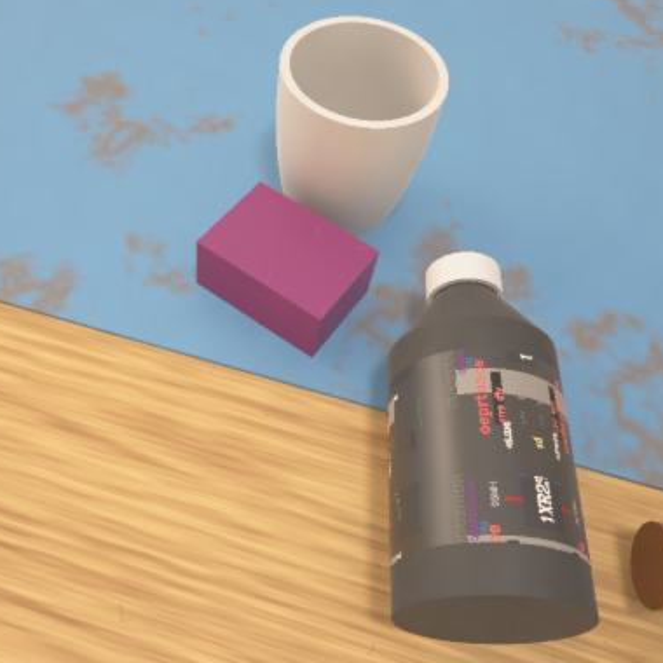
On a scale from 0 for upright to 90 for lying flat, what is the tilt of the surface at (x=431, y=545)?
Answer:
41 deg
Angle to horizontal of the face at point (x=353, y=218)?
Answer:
79 deg
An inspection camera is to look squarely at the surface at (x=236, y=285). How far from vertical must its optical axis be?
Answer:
90 deg
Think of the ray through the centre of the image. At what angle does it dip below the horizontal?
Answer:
56 deg
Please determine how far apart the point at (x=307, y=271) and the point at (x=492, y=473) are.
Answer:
11.7 centimeters
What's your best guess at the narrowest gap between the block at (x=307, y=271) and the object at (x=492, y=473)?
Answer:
2.2 centimeters
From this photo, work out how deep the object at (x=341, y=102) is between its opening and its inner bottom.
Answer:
7.3 centimeters
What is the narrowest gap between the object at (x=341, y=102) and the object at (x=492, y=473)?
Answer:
4.2 centimeters
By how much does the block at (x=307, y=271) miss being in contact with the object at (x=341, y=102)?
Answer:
0.8 centimeters
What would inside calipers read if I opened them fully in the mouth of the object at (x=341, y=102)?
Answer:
6.2 centimeters
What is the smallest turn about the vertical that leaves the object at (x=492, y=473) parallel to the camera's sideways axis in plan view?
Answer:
88 deg
